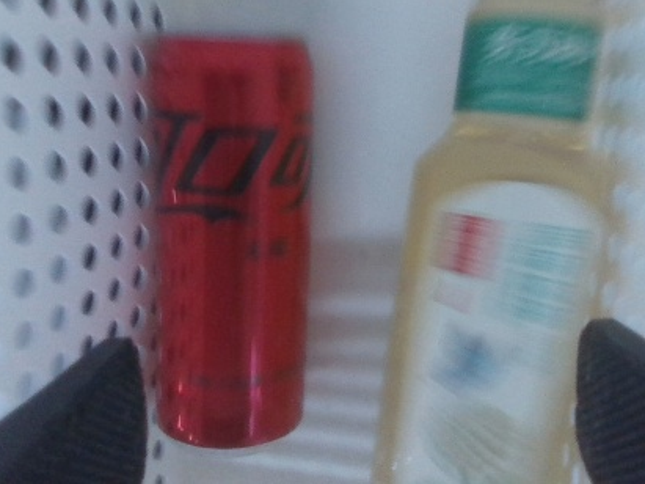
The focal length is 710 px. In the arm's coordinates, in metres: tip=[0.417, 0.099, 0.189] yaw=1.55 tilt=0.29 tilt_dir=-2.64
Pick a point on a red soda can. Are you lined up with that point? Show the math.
Red soda can: at (228, 239)
Spot straight below the gripper: (419, 233)
Error right in the picture: about -0.058 m
Error up in the picture: about 0.008 m
Picture right, in the arm's axes = (cos(yaw), sin(yaw)) = (cos(1.55), sin(1.55)) = (0.021, 1.000)
Picture up, in the arm's axes = (-sin(yaw), cos(yaw)) = (-1.000, 0.021)
Move = error right * picture right + error up * picture up = -0.058 * (0.021, 1.000) + 0.008 * (-1.000, 0.021) = (-0.009, -0.058) m
Target = tip + move = (0.417, 0.099) + (-0.009, -0.058) = (0.408, 0.041) m
Length of the move = sqrt((-0.009)^2 + (-0.058)^2) = 0.059 m
Lined up (within 0.02 m)? 0.059 >= 0.02, so no
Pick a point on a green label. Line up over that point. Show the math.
Green label: at (528, 68)
Spot straight below the gripper: (419, 233)
Error right in the picture: about 0.035 m
Error up in the picture: about 0.058 m
Picture right, in the arm's axes = (cos(yaw), sin(yaw)) = (cos(1.55), sin(1.55)) = (0.021, 1.000)
Picture up, in the arm's axes = (-sin(yaw), cos(yaw)) = (-1.000, 0.021)
Move = error right * picture right + error up * picture up = 0.035 * (0.021, 1.000) + 0.058 * (-1.000, 0.021) = (-0.057, 0.036) m
Target = tip + move = (0.417, 0.099) + (-0.057, 0.036) = (0.360, 0.135) m
Length of the move = sqrt((-0.057)^2 + 0.036^2) = 0.067 m
Already lined up (within 0.02 m)? 0.067 >= 0.02, so no
